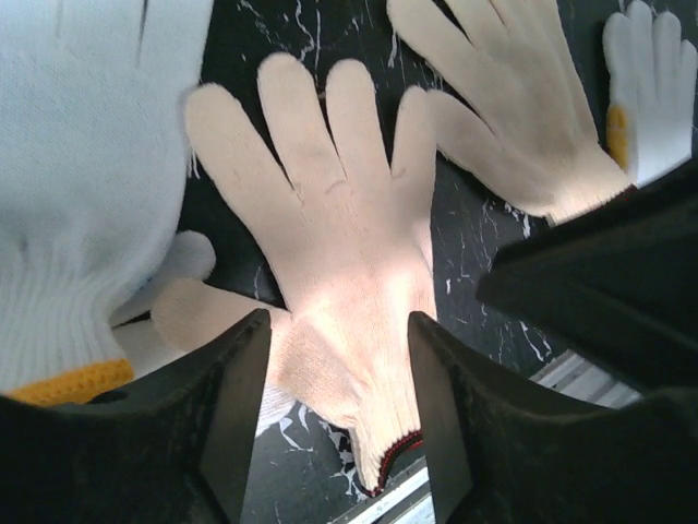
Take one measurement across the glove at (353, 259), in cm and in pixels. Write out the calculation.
True span ≈ 21.1 cm
Endpoints: (287, 55), (414, 445)
Span in pixels = √((414 - 287)² + (445 - 55)²) = 410 px
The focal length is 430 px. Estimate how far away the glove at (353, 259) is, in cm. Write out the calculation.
Depth = focal length × true span / span in pixels = 430 × 21.1 / 410 = 22.1 cm
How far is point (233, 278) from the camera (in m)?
0.20
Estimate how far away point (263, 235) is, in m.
0.20
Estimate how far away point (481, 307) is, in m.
0.27
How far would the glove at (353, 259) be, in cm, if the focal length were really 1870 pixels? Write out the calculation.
Depth = focal length × true span / span in pixels = 1870 × 21.1 / 410 = 96.2 cm
